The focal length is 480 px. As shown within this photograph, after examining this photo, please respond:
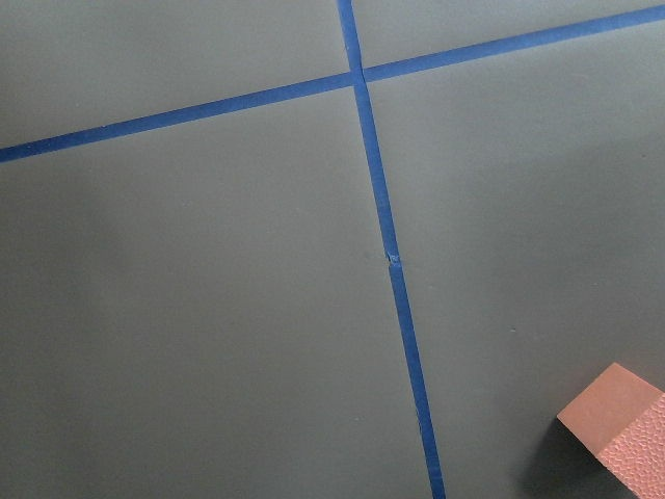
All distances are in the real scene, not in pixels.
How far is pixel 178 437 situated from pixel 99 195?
193mm

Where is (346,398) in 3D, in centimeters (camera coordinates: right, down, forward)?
(1.0, 11.1, 36.6)

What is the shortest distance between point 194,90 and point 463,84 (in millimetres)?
193

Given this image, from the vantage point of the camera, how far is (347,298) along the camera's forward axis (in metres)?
0.359

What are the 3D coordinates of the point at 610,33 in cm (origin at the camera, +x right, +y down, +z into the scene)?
(19.4, -15.3, 33.7)

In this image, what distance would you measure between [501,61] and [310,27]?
137mm

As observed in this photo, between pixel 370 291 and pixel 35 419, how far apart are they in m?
0.279

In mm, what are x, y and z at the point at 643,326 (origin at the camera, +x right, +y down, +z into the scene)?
(229, 55, 355)

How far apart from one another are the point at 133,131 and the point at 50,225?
9.5 cm

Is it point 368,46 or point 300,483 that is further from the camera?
point 300,483

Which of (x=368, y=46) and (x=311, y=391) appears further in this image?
(x=311, y=391)

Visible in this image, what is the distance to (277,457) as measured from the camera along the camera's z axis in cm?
37.2

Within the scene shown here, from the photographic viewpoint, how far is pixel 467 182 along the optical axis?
13.76 inches

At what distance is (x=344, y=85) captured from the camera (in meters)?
0.345

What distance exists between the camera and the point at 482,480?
1.213 ft

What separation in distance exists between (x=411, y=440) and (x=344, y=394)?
0.062 metres

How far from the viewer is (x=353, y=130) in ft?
1.142

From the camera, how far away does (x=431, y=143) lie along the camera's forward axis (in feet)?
1.141

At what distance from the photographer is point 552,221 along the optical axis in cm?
35.0

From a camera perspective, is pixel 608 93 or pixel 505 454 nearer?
pixel 608 93

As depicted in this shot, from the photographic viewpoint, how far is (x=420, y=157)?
1.144ft
